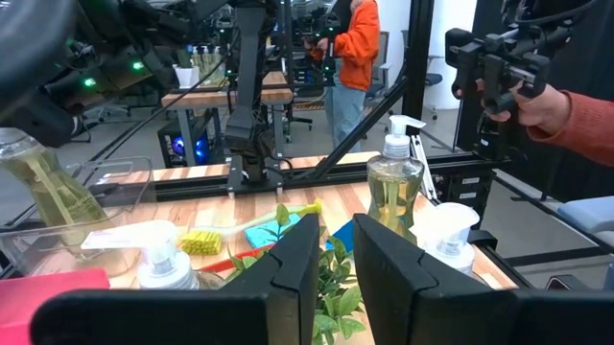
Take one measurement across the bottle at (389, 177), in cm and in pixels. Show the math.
Real size ~ 6.2 cm
Edge pixels: (367, 175), (421, 181)
Apparent size = sqrt((421 - 367)**2 + (181 - 175)**2) = 54 px
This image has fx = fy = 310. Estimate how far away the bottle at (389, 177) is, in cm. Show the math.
Distance from the camera = focal length * real size / apparent size = 310 * 6.2 / 54 = 35.6 cm
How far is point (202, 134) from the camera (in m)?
2.54
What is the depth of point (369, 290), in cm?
8.5
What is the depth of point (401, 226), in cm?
37.3
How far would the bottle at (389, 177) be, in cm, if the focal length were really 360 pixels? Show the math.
Distance from the camera = focal length * real size / apparent size = 360 * 6.2 / 54 = 41.3 cm
